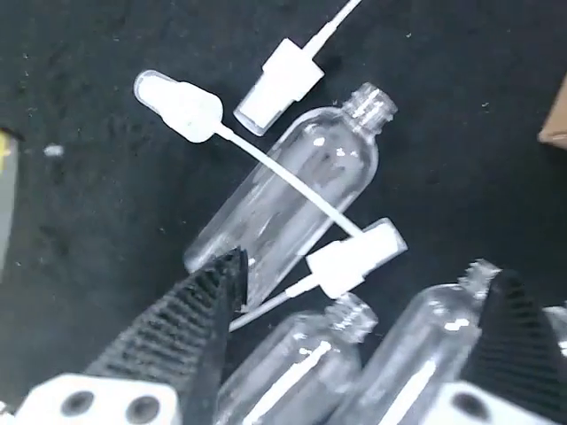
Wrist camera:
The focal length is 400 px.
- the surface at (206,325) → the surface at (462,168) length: 15 cm
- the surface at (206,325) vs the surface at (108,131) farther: The surface at (108,131)
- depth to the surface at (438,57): 19 cm
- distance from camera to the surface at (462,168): 19 cm
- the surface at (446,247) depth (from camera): 19 cm
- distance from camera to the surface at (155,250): 21 cm
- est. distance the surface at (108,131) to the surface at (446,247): 18 cm
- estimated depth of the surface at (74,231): 22 cm
